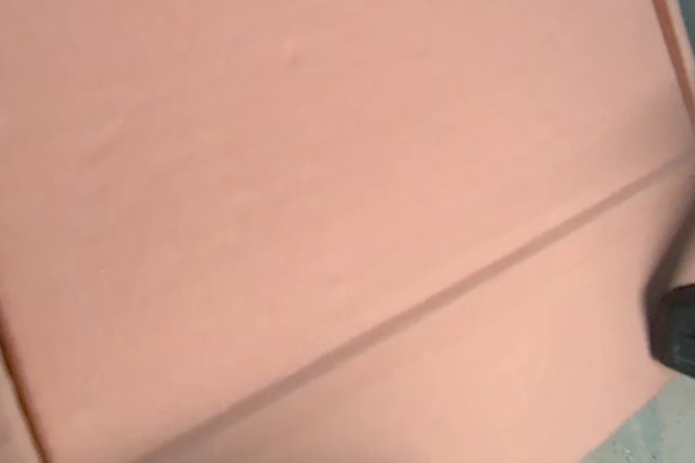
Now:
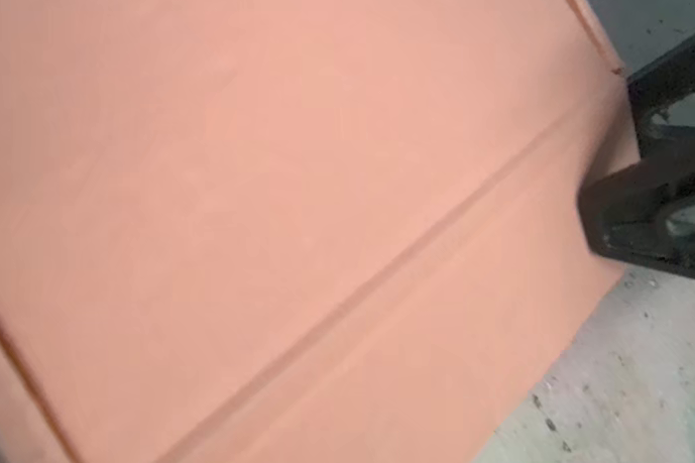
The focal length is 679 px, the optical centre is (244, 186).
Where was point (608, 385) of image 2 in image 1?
hidden
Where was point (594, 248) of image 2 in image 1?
moved
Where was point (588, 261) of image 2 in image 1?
moved
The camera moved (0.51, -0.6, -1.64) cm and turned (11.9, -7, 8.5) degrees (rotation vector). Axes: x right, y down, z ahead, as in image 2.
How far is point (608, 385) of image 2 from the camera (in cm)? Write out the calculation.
Same point in image 1: hidden, so can't triangulate
Depth by eye ≈ 17.4 cm
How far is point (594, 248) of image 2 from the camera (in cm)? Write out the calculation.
Same point in image 1: it moved, so can't triangulate
Depth by eye ≈ 14.8 cm
